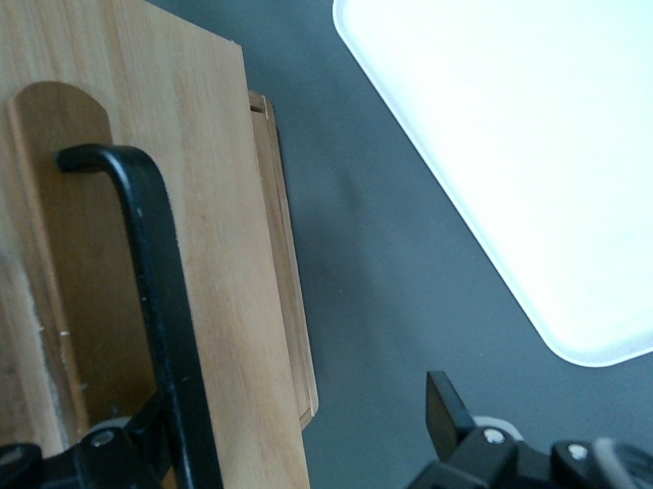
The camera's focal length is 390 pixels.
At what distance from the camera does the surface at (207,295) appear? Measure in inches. roughly 6.9 inches
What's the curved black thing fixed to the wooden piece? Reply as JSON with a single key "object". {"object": "handle"}
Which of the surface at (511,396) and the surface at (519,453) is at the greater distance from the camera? the surface at (511,396)
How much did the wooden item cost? Can't tell from a photo.
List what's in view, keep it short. Wooden piece, black handle, white rounded-corner object, grey surface, black gripper parts
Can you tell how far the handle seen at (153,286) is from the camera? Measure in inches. roughly 4.3 inches
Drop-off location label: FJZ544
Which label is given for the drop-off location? The drop-off location label is FJZ544.
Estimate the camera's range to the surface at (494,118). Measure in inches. roughly 12.4 inches
